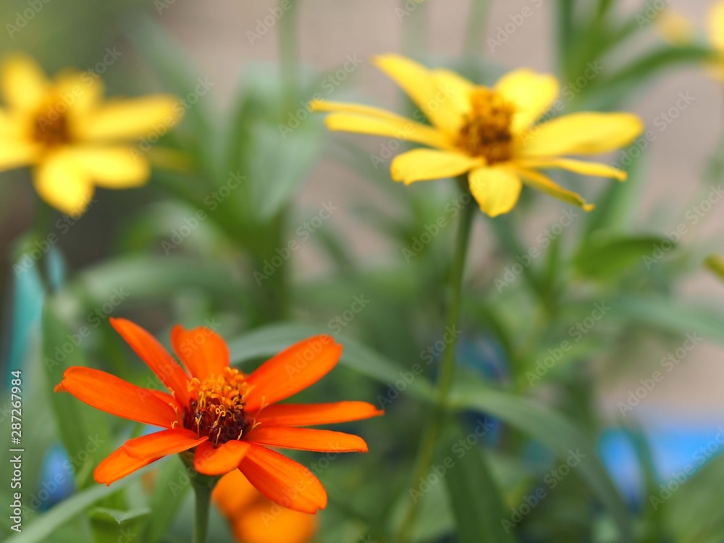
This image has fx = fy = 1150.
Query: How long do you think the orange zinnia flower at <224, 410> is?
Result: 37 millimeters.
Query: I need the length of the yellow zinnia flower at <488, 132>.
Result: 47 millimeters.
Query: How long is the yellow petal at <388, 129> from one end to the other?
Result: 17 millimeters.
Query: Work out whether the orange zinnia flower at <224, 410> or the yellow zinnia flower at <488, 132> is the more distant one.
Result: The yellow zinnia flower.
